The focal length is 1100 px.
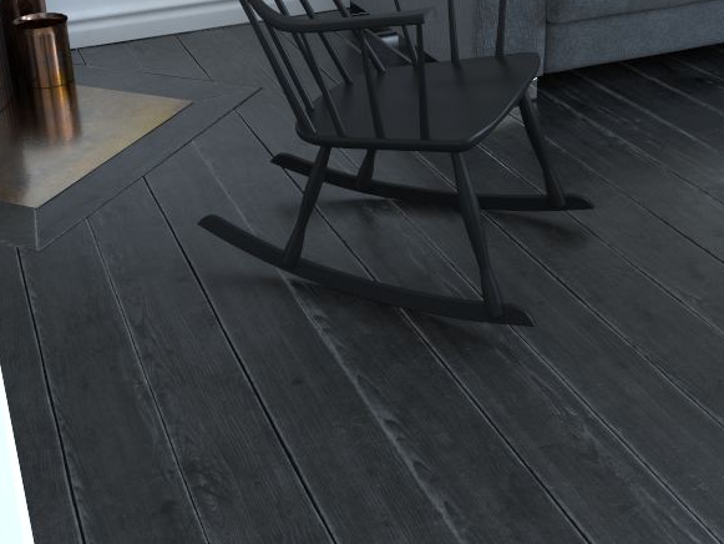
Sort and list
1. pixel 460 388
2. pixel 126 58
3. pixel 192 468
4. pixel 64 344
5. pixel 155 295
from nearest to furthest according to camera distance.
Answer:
1. pixel 192 468
2. pixel 460 388
3. pixel 64 344
4. pixel 155 295
5. pixel 126 58

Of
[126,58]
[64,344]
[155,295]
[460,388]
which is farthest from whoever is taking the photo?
[126,58]

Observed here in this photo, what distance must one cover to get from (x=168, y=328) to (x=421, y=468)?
0.63 meters

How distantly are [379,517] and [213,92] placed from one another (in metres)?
1.88

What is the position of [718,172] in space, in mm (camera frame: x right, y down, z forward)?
(876, -246, 2723)

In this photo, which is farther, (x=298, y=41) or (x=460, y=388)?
(x=298, y=41)

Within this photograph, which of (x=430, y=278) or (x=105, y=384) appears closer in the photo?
(x=105, y=384)

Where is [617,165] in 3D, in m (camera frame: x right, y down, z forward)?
(0.64, -0.27, 2.77)

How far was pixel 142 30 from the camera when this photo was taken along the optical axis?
377 centimetres

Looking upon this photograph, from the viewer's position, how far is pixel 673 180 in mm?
2693

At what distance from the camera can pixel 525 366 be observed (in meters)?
2.05

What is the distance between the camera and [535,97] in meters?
3.16

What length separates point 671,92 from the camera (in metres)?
3.19

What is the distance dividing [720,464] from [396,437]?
0.52 meters

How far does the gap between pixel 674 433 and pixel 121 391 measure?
3.16 feet

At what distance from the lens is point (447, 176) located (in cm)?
275

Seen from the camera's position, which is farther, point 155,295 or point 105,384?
point 155,295

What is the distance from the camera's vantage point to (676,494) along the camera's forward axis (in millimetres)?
1759

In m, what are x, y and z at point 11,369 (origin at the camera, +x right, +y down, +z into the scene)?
(-0.66, 0.18, 2.08)

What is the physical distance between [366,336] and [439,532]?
53 centimetres

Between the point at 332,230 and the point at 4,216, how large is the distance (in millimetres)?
802

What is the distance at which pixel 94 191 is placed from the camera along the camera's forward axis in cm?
273

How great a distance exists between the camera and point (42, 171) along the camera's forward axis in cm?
284
